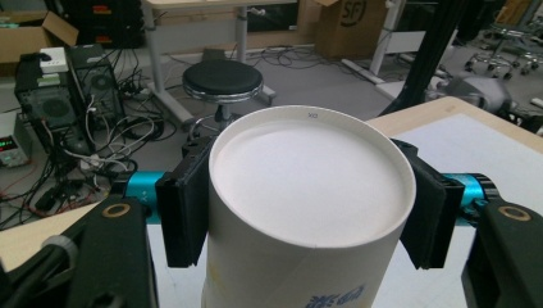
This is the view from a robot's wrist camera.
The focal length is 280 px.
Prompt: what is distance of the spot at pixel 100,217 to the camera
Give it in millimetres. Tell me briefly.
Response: Roughly 65 millimetres from the viewpoint.

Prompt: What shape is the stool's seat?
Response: The stool's seat is round.

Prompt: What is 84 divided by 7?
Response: 84 divided by 7 is 12.

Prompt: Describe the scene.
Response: A gripper with two black jaws holds a white cylindrical container above or on a table with a white surface. Behind it is a cluttered workspace with a round black stool, desks, cardboard boxes, and electronic equipment. Many tangled cables lie on the grey floor.

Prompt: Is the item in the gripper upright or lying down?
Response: Upright.

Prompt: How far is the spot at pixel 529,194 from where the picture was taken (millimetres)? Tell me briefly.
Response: About 391 millimetres.

